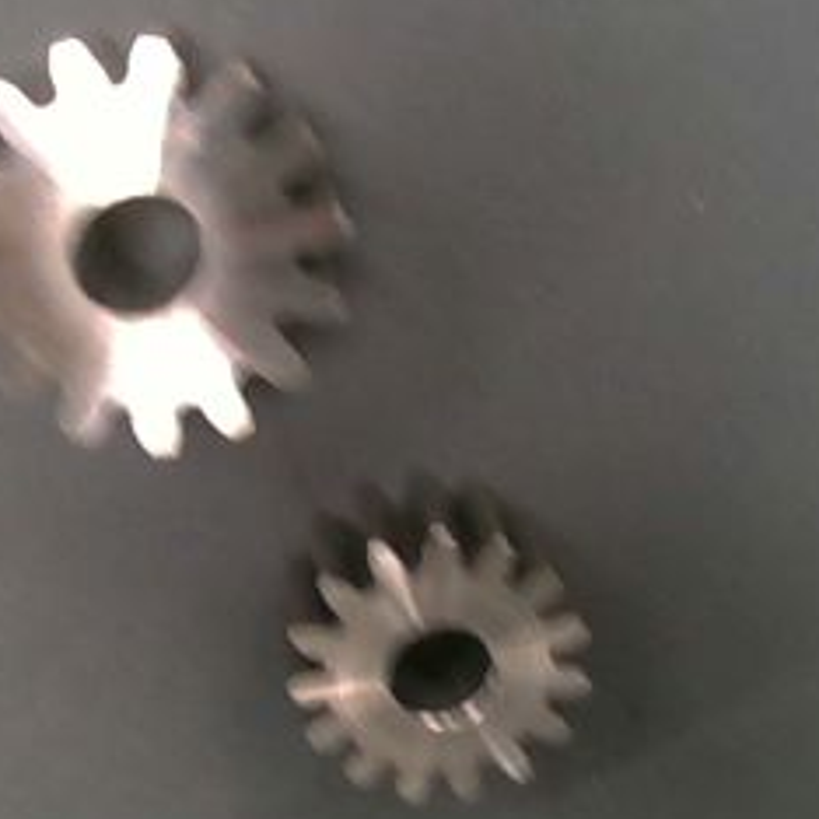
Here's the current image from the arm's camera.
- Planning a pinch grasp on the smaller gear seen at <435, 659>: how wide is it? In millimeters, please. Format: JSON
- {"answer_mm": 38}
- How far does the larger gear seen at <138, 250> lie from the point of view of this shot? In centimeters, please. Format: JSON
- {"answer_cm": 16.7}
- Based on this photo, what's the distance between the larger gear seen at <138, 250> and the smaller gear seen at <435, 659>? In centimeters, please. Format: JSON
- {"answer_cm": 7.3}
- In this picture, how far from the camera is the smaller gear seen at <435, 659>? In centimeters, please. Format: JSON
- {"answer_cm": 19.3}
